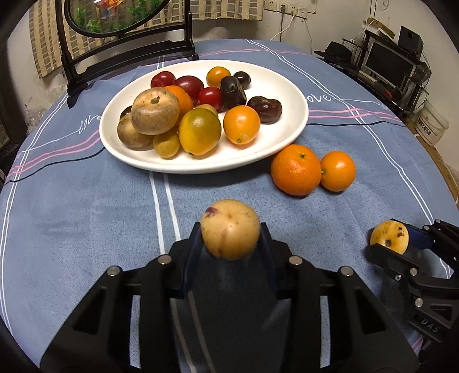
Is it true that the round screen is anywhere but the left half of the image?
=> no
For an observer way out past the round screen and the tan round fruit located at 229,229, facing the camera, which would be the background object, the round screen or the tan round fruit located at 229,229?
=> the tan round fruit
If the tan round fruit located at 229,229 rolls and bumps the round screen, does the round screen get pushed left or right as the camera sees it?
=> left
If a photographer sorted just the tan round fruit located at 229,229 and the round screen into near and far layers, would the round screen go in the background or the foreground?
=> the background
